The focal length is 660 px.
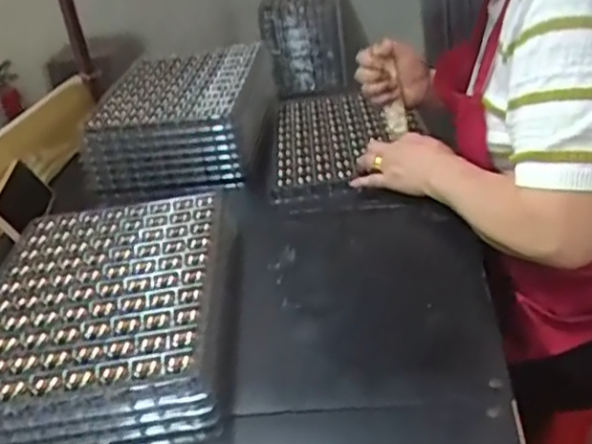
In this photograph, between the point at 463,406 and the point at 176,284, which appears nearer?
the point at 463,406

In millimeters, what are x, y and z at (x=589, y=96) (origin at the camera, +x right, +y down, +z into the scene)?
(259, -111, 572)

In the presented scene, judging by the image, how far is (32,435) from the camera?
1.844 ft

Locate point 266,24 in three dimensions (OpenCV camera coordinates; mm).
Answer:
(-114, -765, 2580)

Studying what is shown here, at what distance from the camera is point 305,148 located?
1.068m

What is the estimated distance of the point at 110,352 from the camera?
595 millimetres

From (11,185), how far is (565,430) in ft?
2.726

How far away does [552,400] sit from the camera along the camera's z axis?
0.771 metres

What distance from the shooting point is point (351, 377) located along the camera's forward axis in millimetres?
597

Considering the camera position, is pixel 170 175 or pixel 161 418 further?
pixel 170 175

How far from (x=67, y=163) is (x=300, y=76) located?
162.0 centimetres

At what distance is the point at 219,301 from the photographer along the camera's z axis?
669 mm

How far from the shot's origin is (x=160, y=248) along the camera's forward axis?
743 millimetres

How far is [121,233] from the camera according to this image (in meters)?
0.791

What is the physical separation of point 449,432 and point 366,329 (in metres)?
0.149

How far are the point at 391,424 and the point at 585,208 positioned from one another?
0.864 ft

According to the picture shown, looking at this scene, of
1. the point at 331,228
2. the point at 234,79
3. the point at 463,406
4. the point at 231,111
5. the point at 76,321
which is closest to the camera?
the point at 463,406

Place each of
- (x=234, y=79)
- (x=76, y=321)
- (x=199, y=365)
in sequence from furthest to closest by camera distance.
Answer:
(x=234, y=79), (x=76, y=321), (x=199, y=365)

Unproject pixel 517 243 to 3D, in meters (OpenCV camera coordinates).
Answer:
(0.231, 0.022, 0.679)

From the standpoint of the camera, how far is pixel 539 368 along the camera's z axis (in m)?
0.741

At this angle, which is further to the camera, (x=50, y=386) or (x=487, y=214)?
(x=487, y=214)

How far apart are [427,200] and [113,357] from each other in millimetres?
428

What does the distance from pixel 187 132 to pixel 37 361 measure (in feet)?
1.554
